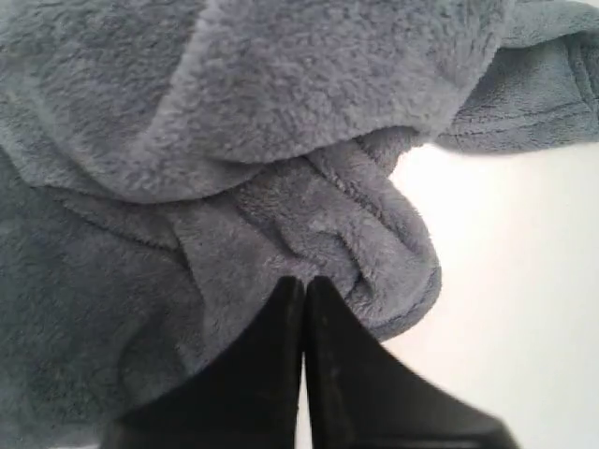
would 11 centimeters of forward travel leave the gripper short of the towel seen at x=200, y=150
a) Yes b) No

b)

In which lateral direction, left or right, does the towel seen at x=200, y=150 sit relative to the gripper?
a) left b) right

a)

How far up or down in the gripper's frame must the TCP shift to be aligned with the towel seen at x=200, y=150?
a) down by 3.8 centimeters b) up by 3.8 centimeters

b)

